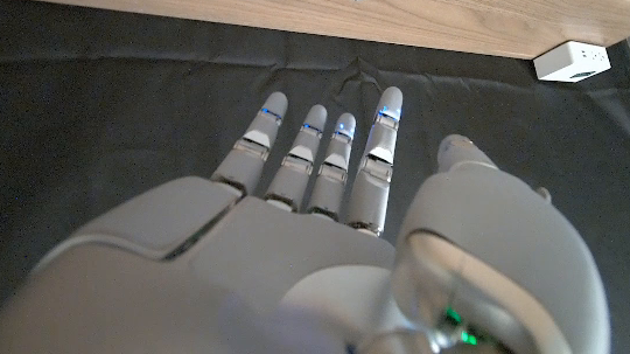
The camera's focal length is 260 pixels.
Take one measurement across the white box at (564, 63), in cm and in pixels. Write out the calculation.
Real size ≈ 16.0 cm
Edges: (536, 73), (606, 50)
Apparent size = √((606 - 536)² + (73 - 50)²) = 74 px
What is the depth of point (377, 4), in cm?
33.7
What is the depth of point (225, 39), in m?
0.330
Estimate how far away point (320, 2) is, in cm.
32.2
